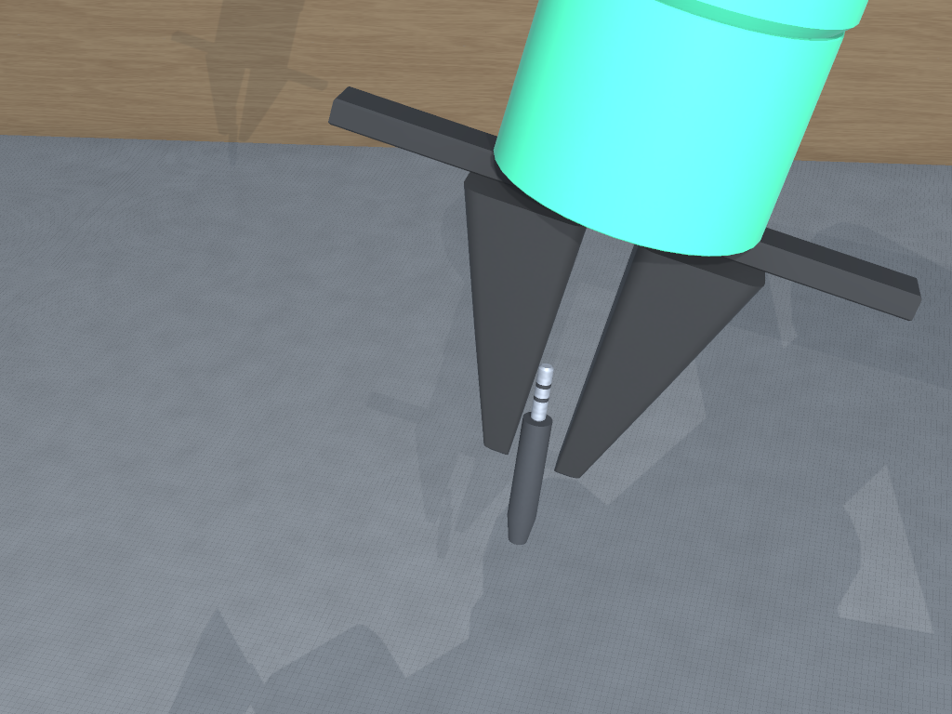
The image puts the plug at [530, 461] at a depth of 0.34 metres.
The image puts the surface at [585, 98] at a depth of 0.27 metres.
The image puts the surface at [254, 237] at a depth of 2.88 metres.
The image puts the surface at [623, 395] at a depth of 0.32 metres.
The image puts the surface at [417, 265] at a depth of 2.78 metres.
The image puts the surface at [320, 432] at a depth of 2.35 metres.
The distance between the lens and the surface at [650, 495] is 2.21 metres.
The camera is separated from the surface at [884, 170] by 3.06 metres.
